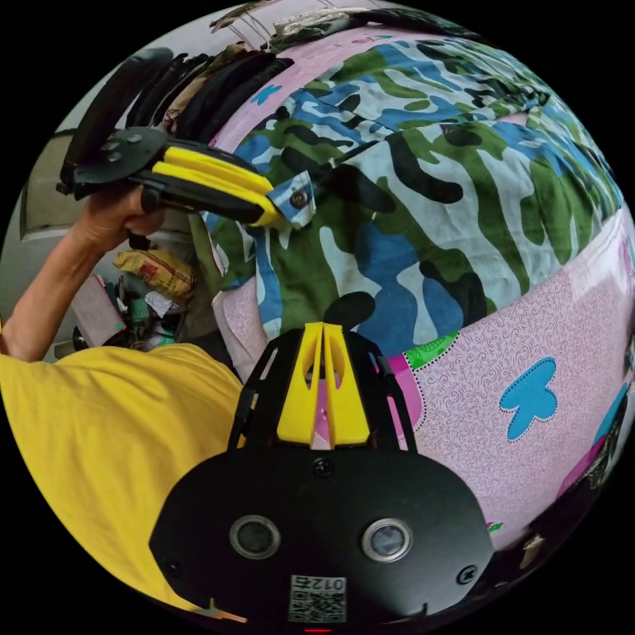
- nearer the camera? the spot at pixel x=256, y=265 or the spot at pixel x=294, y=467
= spot at pixel x=294, y=467
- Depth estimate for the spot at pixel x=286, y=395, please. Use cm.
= 7.2
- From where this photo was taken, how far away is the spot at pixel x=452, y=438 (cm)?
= 15.7
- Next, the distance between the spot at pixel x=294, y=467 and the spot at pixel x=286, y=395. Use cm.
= 3.1
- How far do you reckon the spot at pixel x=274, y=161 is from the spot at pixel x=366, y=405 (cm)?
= 33.8
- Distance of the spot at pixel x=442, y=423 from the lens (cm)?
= 15.9
